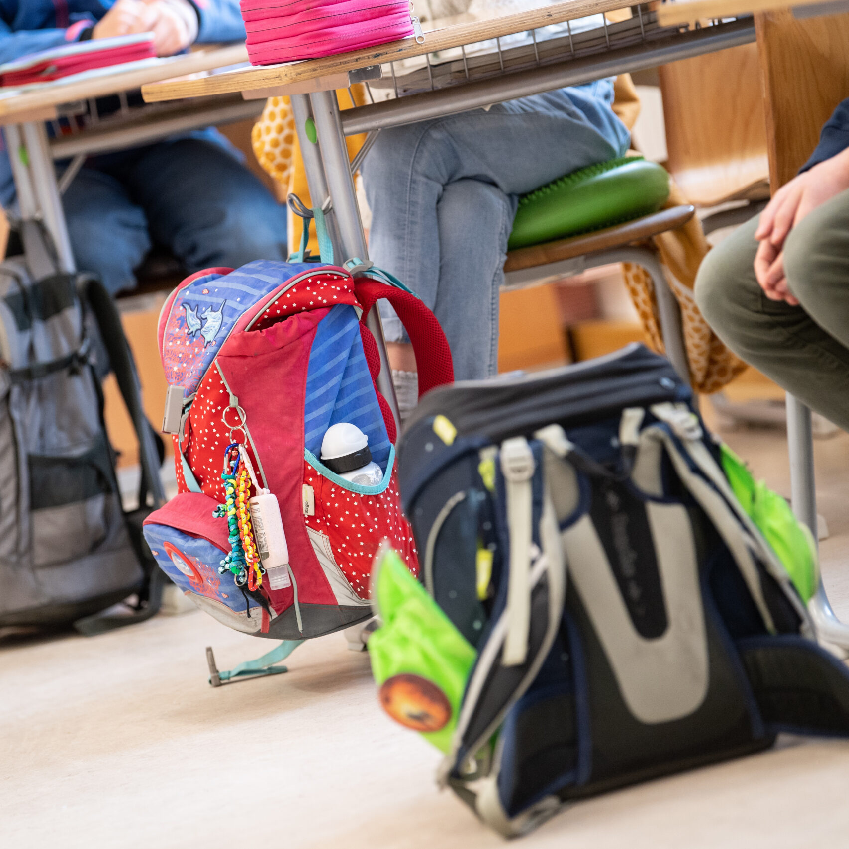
- true distance the gray backpack at (10, 460) to the school backpack at (593, 593) (metres): 1.12
- true distance the beaded keychain at (239, 521) to the red backpack with stars at (271, 444) (metres): 0.09
- true distance the green seat cushion at (589, 200) to the notebook at (70, 61) (metres): 0.76
- longest extent of the red backpack with stars at (271, 444) (metres): 0.46
- max dimension of the beaded keychain (metres): 0.16
